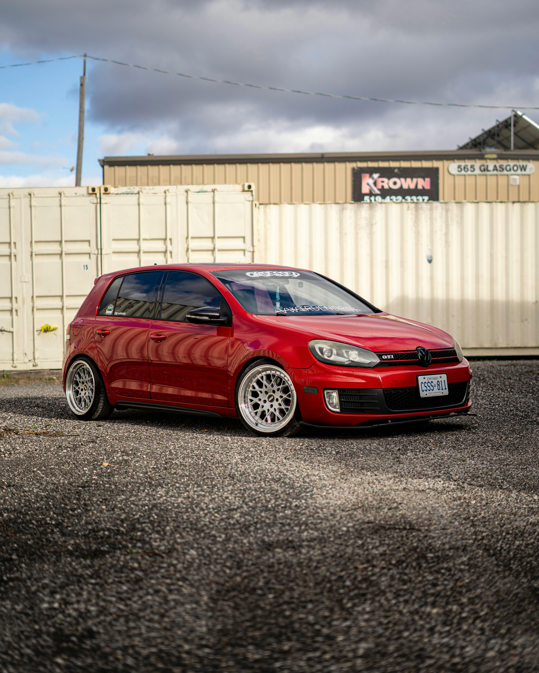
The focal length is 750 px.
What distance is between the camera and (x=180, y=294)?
6773 millimetres

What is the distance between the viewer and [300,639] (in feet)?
7.55

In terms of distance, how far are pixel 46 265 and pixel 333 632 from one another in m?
10.4

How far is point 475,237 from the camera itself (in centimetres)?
1284

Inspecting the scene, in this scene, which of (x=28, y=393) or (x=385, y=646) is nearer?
(x=385, y=646)

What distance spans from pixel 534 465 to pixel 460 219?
342 inches

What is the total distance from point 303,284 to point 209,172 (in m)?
13.6

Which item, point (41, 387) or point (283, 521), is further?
point (41, 387)

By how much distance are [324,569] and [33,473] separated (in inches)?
96.8

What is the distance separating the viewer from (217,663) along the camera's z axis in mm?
2174

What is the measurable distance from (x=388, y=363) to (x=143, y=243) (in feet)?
22.3

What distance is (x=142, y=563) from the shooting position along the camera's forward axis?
2.97m

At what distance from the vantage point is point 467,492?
4.04 m

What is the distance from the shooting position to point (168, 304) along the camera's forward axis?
682cm

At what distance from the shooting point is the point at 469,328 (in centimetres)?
1275

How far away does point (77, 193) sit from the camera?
39.1ft

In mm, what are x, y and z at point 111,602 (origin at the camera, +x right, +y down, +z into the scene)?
(-547, 922, 2594)

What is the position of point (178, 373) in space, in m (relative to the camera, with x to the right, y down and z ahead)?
(-0.79, 0.32, 6.50)

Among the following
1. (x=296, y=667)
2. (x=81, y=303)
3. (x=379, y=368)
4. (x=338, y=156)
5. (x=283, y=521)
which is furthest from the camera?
(x=338, y=156)

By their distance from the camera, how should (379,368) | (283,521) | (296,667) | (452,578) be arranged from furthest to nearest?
(379,368) > (283,521) > (452,578) > (296,667)

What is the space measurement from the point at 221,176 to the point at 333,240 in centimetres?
804

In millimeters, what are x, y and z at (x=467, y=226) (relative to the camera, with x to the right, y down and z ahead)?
(3381, -1882, 12820)

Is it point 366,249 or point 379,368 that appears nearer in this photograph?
point 379,368
